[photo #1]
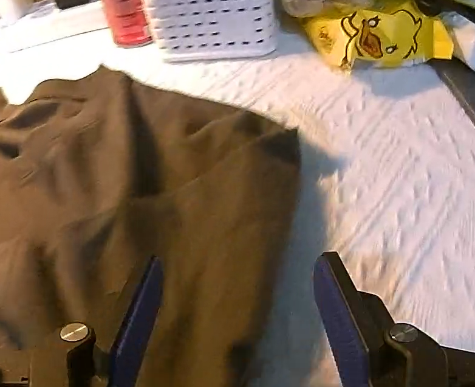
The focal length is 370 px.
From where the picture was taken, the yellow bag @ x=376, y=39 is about 215mm away.
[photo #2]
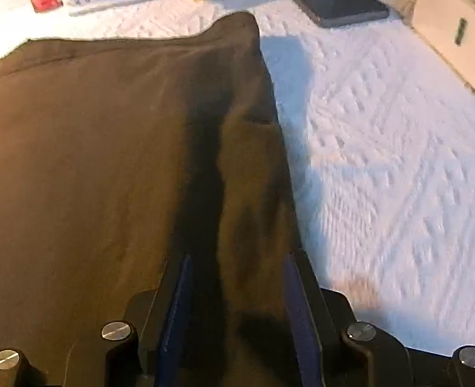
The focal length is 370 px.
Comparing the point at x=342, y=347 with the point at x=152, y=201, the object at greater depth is the point at x=152, y=201.
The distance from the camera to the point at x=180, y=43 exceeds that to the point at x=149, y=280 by 97mm.
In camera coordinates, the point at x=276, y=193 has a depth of 157mm.
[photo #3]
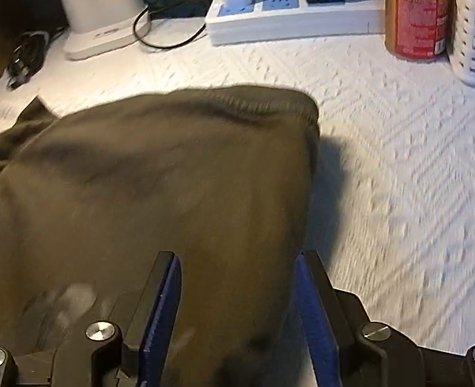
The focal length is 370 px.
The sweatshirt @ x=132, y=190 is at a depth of 198mm.
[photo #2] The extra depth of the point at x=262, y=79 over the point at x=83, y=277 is 57mm.
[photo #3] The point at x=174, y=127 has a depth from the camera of 217mm.
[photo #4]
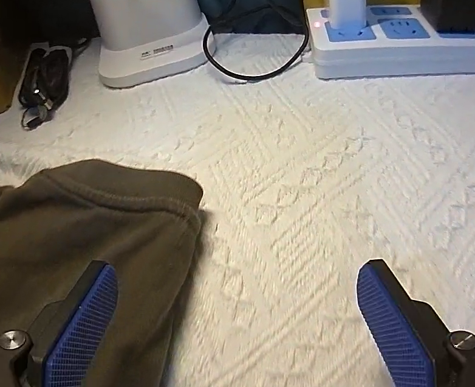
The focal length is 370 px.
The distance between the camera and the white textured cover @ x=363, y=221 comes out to 177mm.
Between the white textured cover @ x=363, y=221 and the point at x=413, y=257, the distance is 31mm.
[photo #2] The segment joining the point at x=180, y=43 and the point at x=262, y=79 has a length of 74mm.
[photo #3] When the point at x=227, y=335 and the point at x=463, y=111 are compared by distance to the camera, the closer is the point at x=227, y=335.
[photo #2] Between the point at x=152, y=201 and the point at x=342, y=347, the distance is 106mm.
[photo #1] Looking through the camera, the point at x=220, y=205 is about 180mm away.
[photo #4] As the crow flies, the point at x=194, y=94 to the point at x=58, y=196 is 129mm.
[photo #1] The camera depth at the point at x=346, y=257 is 165mm.
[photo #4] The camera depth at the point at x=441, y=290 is 146mm.
